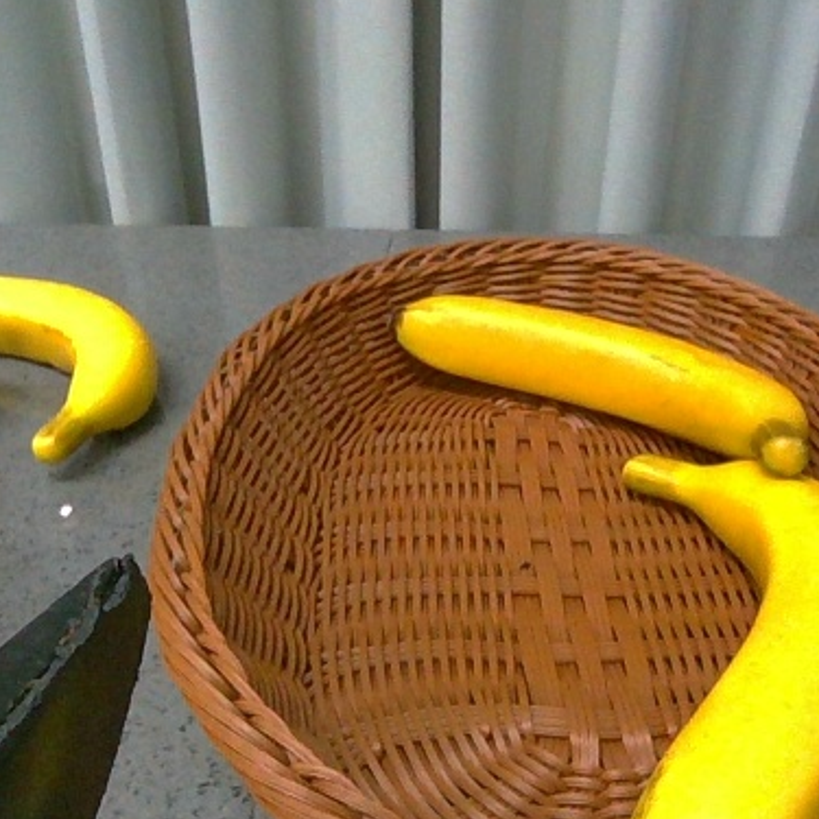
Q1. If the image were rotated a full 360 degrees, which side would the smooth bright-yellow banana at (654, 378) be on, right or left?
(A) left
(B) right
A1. B

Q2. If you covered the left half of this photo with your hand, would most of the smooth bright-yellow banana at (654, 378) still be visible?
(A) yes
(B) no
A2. A

